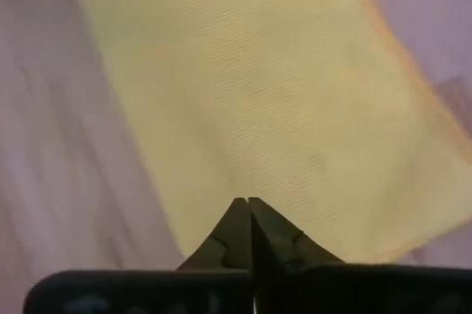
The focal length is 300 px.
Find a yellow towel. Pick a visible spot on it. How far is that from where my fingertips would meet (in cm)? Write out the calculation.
Where the fingertips would meet: at (243, 209), depth ≈ 10.9 cm
Yellow towel: at (285, 112), depth ≈ 15.3 cm
Ahead = object depth - fingertip depth = 15.3 - 10.9 = 4.4 cm
Right of the fingertips ≈ 2.6 cm
Down from the fingertips ≈ -4.2 cm
Distance = √(ahead² + right² + down²) = √(4.4² + 2.6² + (-4.2)²) = 6.6 cm
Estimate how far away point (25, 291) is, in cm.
14.3
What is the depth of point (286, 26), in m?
0.16
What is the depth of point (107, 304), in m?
0.04
